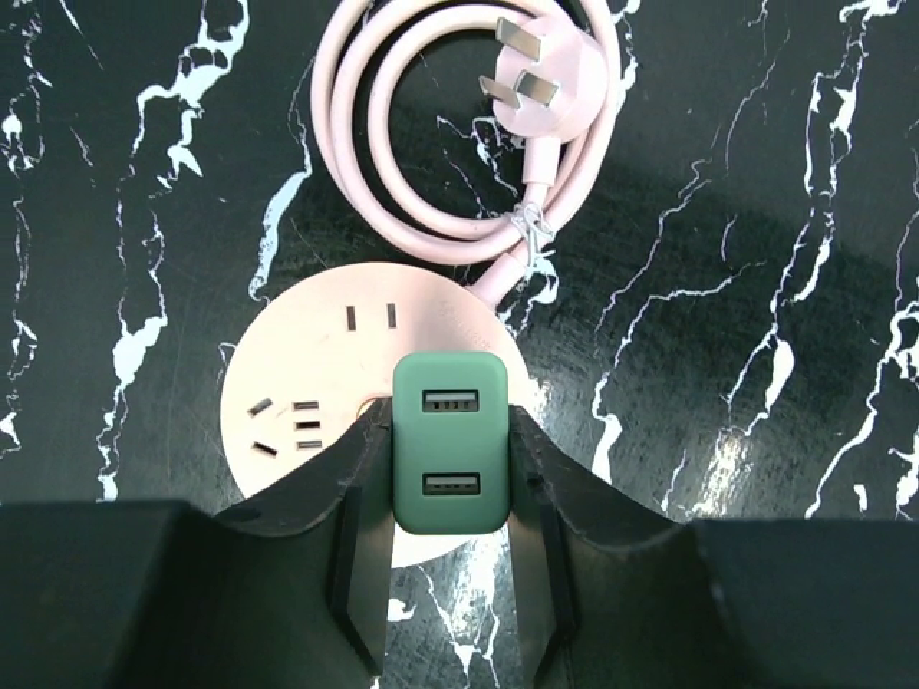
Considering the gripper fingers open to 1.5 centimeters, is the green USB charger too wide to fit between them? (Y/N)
Y
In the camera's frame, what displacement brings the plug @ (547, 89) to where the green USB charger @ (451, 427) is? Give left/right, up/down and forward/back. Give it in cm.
left 2.8 centimeters, down 9.4 centimeters and back 3.7 centimeters
